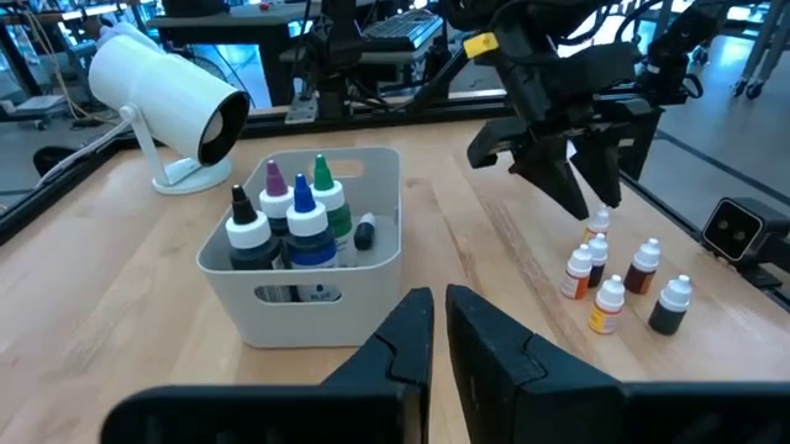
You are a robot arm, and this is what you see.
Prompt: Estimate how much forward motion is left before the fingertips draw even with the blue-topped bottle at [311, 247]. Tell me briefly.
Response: About 6.4 in.

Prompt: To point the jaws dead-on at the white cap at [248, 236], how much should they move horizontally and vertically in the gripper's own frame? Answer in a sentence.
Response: Go 4.4 in left and 1.7 in down.

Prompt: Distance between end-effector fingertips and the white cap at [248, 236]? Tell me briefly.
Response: Estimated at 7.6 in.

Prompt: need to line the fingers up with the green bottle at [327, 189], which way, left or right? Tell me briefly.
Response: Left, I think.

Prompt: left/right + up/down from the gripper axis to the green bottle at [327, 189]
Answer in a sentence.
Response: You'd move 2.6 in left and 0.9 in down.

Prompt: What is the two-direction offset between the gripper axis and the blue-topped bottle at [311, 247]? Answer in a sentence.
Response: Go 2.8 in left and 2.1 in down.

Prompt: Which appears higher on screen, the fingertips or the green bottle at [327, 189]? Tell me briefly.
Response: The green bottle at [327, 189] is higher in the photo.

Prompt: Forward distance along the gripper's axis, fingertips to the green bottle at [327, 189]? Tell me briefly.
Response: Approximately 8.0 in.

